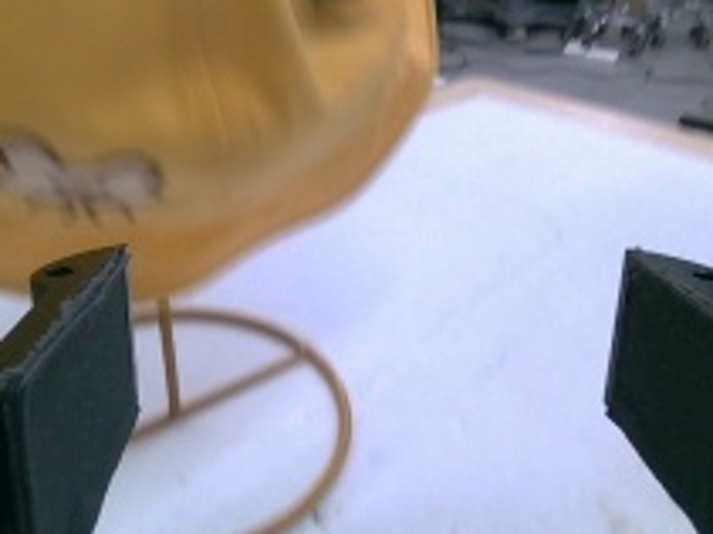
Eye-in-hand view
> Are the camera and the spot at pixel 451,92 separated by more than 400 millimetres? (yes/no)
yes
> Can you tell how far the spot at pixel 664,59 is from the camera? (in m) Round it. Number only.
3.37
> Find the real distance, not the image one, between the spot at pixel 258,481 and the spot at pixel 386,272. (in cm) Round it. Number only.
18
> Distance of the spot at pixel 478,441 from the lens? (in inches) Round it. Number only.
13
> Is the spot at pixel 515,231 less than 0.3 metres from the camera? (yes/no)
no
